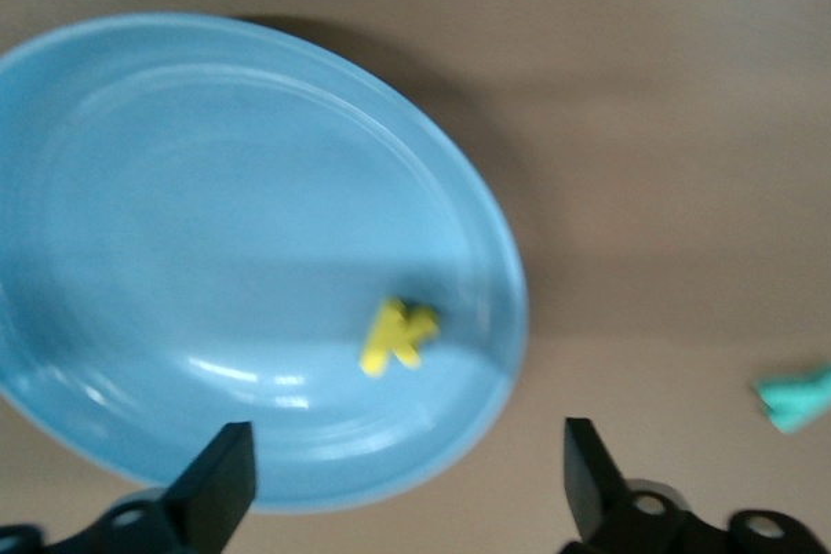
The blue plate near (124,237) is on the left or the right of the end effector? left
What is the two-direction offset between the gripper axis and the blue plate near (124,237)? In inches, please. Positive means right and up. (-4.1, 2.2)
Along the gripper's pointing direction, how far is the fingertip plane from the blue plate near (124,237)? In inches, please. 1.2
